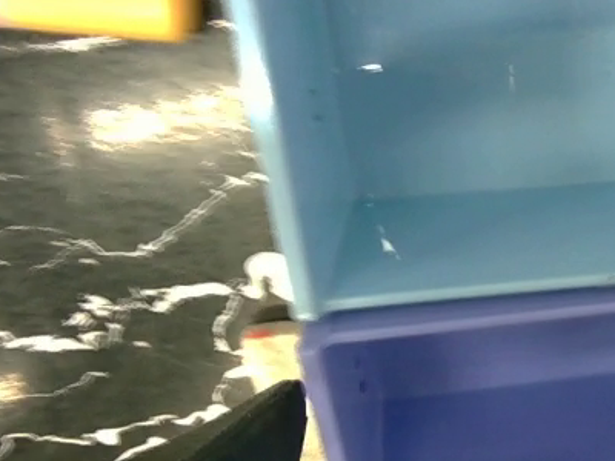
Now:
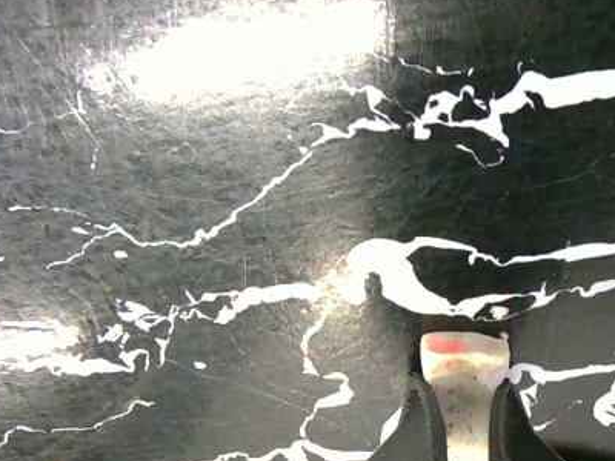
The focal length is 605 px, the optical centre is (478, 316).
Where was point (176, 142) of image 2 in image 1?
[131, 185]
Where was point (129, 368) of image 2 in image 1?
[88, 345]
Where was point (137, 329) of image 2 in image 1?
[96, 316]
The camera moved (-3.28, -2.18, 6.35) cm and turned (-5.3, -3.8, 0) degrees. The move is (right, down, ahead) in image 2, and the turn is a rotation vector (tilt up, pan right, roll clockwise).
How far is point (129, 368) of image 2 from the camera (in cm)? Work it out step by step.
In image 1: (88, 345)
Lens distortion: small
With the camera's turn undone = (88, 345) rotated by (5.3, 3.8, 0) degrees = (143, 289)
Parallax in y = 289 − 368 = -79 px
Pixels from centre = 289 − 316 = -27 px
Depth = (focal length × move down − pixels from centre × move ahead) / parallax = (605 × (-2.18) − (-27) × 6.35) / (-79) = (-1318.9 − (-171.45)) / (-79) = -1147.45 / (-79) = 14.5 cm
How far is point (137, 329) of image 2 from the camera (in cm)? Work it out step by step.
In image 1: (96, 316)
Lens distortion: small
With the camera's turn undone = (96, 316) rotated by (5.3, 3.8, 0) degrees = (149, 261)
Parallax in y = 261 − 329 = -68 px
Pixels from centre = 261 − 316 = -55 px
Depth = (focal length × move down − pixels from centre × move ahead) / parallax = (605 × (-2.18) − (-55) × 6.35) / (-68) = (-1318.9 − (-349.25)) / (-68) = -969.65 / (-68) = 14.3 cm
